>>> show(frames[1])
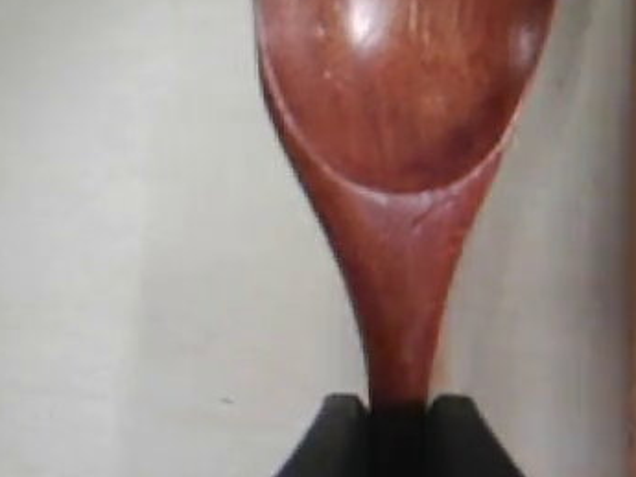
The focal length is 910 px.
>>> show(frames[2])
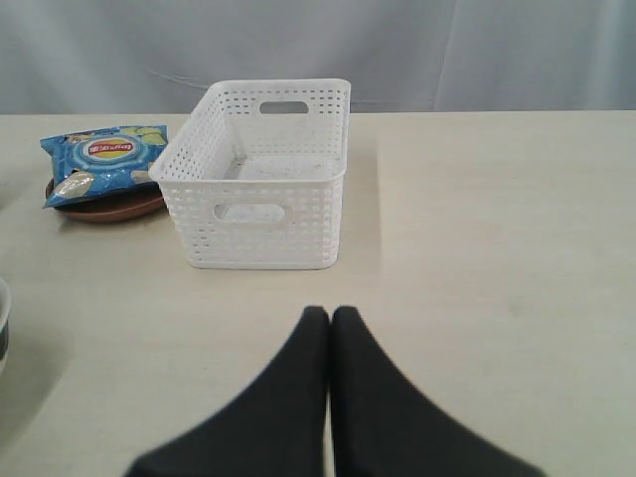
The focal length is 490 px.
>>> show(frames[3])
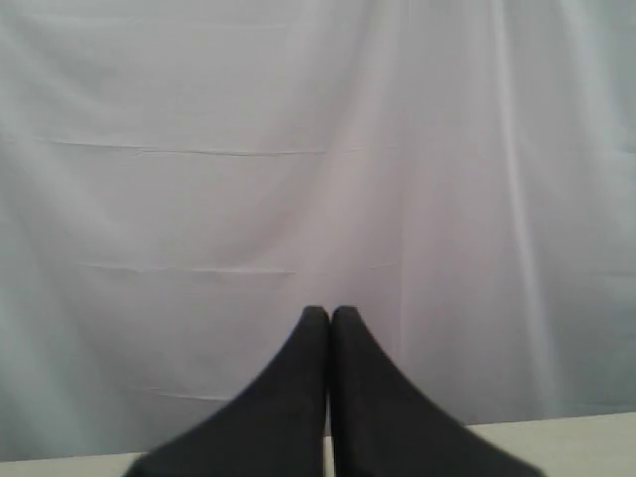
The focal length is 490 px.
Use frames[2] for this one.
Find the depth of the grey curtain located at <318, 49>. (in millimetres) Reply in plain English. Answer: 929 mm.
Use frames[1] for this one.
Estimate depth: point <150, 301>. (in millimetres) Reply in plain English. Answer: Depth: 155 mm.
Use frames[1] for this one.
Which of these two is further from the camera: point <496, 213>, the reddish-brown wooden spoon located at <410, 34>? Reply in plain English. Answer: That's point <496, 213>.
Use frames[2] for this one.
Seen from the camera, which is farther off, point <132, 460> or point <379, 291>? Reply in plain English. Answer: Point <379, 291> sits farther back.
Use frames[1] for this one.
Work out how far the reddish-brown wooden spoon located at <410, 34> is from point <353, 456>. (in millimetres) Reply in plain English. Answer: Best guess: 48 mm.
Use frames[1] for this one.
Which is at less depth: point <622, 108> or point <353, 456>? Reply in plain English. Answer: I'd say point <353, 456>.
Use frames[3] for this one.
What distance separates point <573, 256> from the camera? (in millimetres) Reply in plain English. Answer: Point <573, 256> sits about 935 mm away.
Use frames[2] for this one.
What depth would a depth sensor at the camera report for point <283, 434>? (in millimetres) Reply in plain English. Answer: Roughly 65 mm from the viewpoint.
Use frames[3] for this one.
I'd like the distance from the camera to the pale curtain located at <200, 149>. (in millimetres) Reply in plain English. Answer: Roughly 923 mm.
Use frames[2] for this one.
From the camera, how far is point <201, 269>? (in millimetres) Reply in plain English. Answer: Roughly 409 mm from the viewpoint.
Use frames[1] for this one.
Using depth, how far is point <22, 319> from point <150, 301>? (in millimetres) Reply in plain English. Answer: Roughly 22 mm in a straight line.
